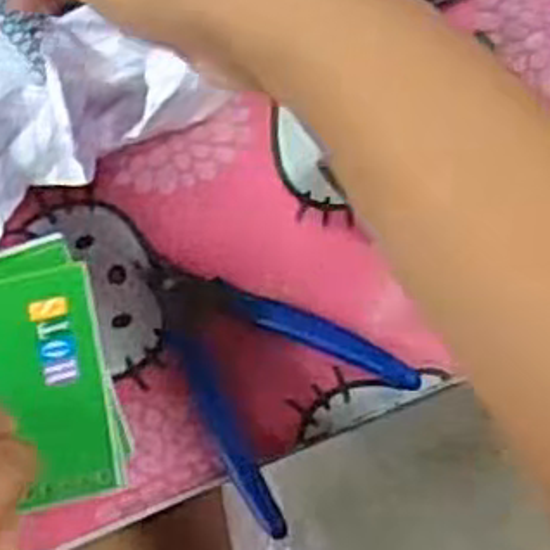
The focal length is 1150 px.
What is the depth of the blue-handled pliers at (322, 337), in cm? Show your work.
Edge pixels: (160, 267), (280, 539)
True size across the line of sight ≈ 12.3 cm
Size in the image = sqrt((280 - 160)^2 + (539 - 267)^2) = 297 px
Distance from the camera = focal length * true size / size in the image = 1150 * 12.3 / 297 = 47.6 cm
